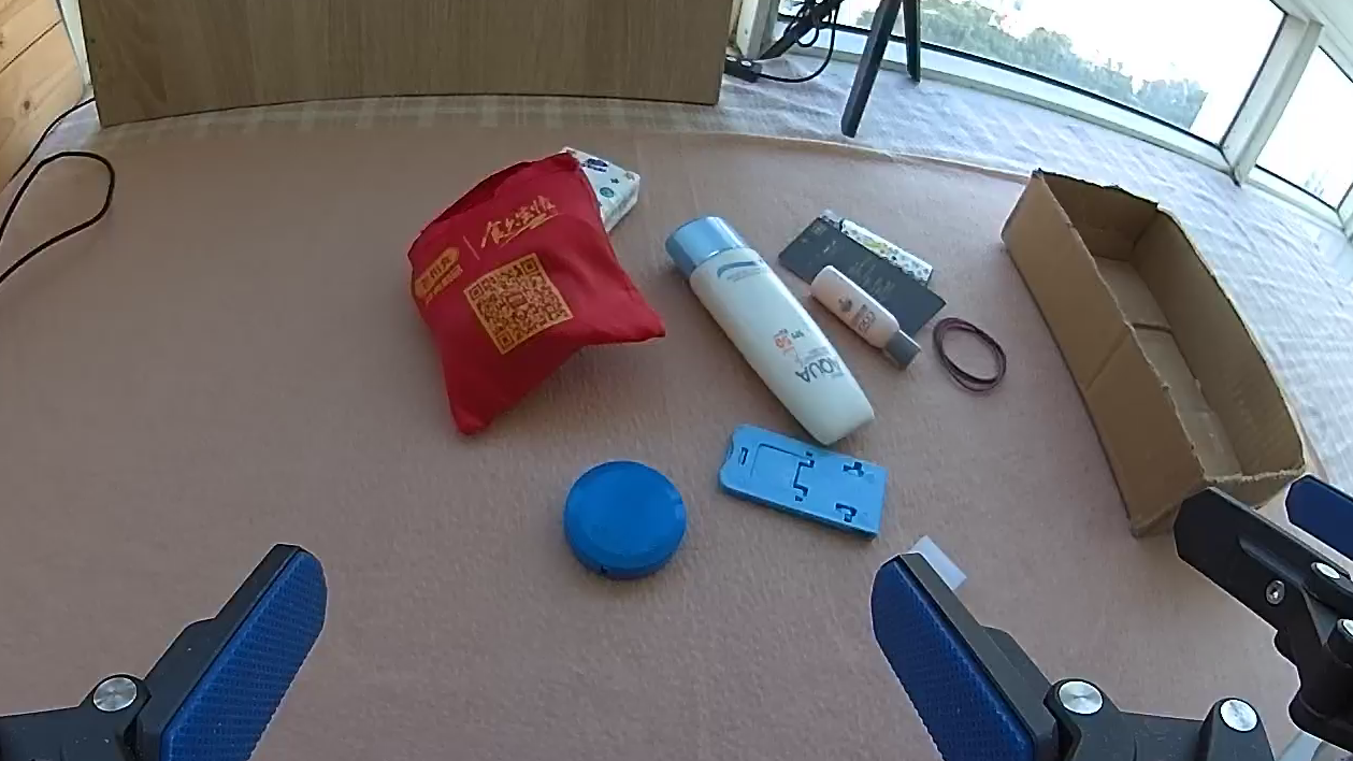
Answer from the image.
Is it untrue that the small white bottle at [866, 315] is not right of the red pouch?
yes
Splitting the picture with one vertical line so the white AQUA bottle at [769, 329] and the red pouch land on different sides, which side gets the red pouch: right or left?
left
